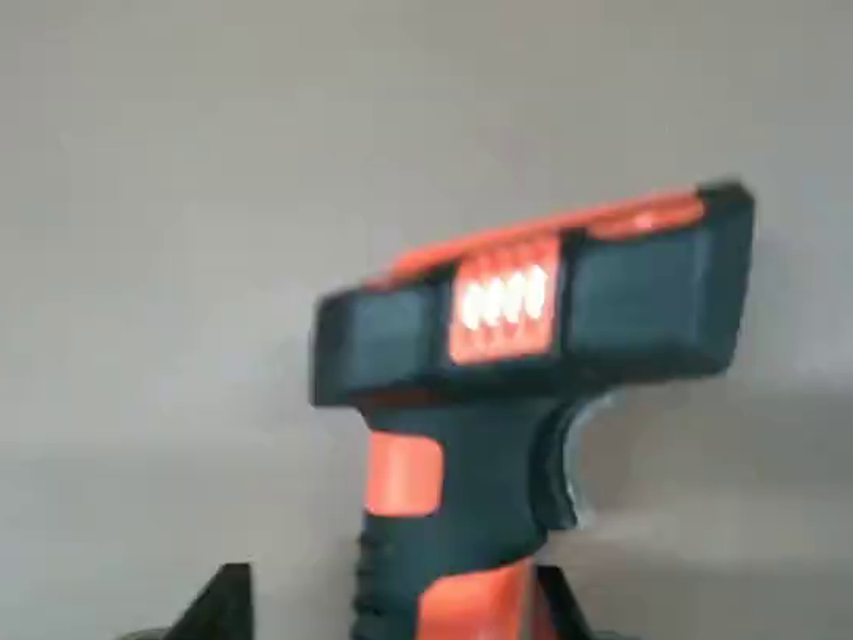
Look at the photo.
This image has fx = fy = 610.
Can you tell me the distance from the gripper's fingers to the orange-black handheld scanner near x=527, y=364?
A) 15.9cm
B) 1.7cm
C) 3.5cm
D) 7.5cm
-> D)
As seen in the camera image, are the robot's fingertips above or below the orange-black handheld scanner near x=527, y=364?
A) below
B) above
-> A)
